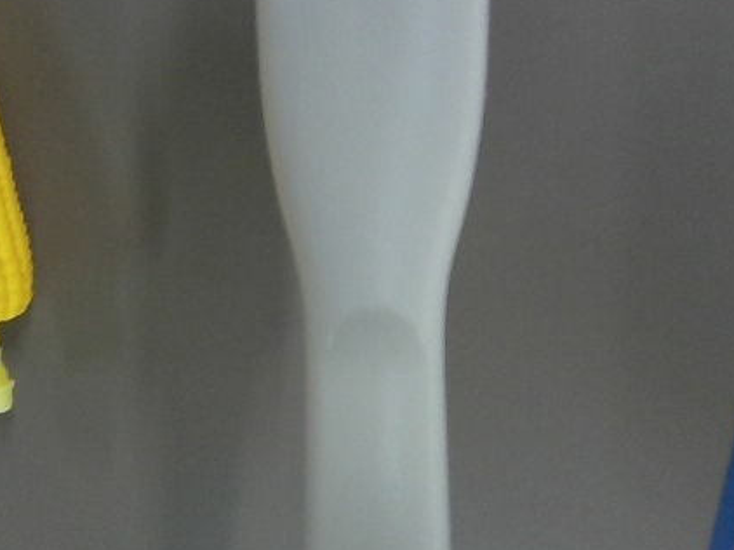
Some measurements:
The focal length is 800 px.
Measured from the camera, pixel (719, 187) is 0.291m away.
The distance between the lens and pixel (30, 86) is 0.276m.
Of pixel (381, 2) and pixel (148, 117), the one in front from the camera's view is pixel (381, 2).
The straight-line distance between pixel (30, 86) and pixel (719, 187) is 0.244m.
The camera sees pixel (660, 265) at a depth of 0.294m.
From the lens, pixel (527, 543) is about 0.308m away.
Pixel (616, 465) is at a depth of 0.305m.
